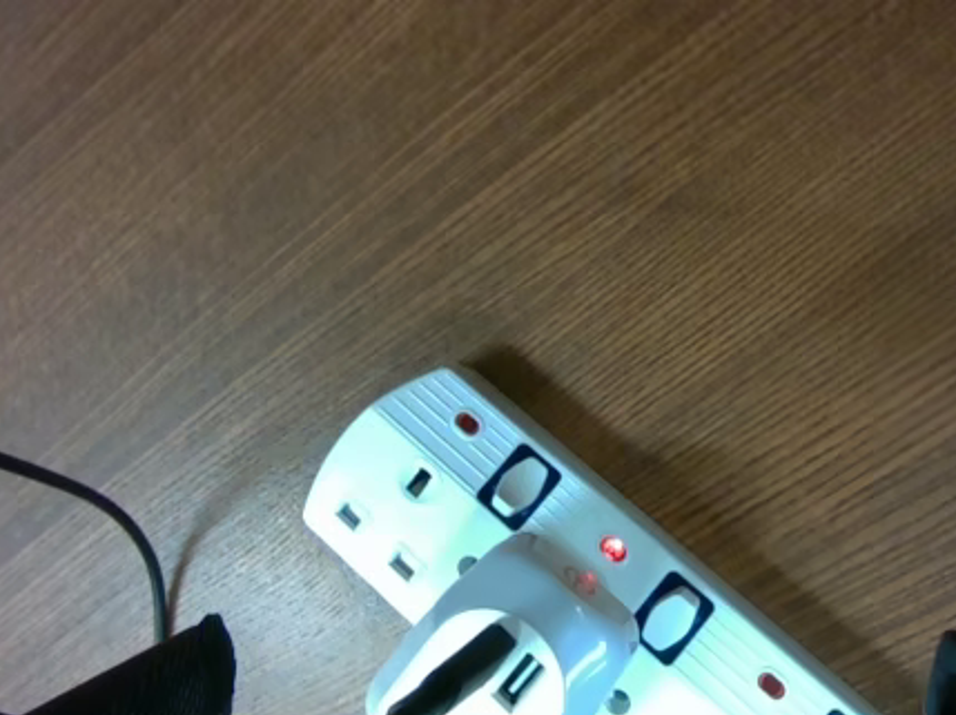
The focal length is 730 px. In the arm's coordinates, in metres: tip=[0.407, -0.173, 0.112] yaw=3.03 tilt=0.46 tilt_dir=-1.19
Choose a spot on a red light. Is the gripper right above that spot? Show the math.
Red light: at (616, 549)
Where the gripper would land: (678, 508)
Gap right in the image: about -0.015 m
Gap up in the image: about -0.009 m
Image right, in the arm's axes = (cos(yaw), sin(yaw)) = (cos(3.03), sin(3.03)) = (-0.994, 0.111)
Image up, in the arm's axes = (-sin(yaw), cos(yaw)) = (-0.111, -0.994)
Move = gap right * image right + gap up * image up = -0.015 * (-0.994, 0.111) + (-0.009) * (-0.111, -0.994) = (0.016, 0.007) m
Target = tip + move = (0.407, -0.173) + (0.016, 0.007) = (0.423, -0.166) m
Length of the move = sqrt(0.016^2 + 0.007^2) = 0.017 m
Lined up (within 0.02 m)? 0.017 < 0.02, so yes
